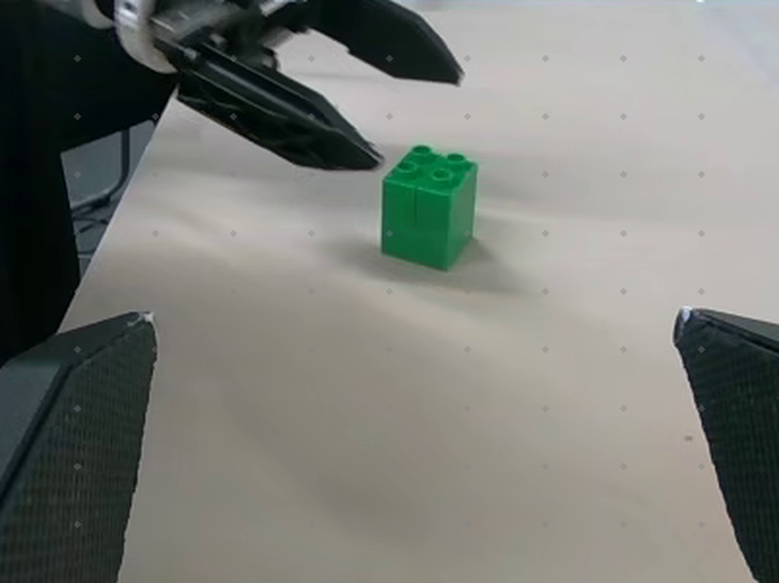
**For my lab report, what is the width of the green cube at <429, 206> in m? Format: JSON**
{"answer_m": 0.039}

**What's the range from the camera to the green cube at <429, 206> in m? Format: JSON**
{"answer_m": 0.293}

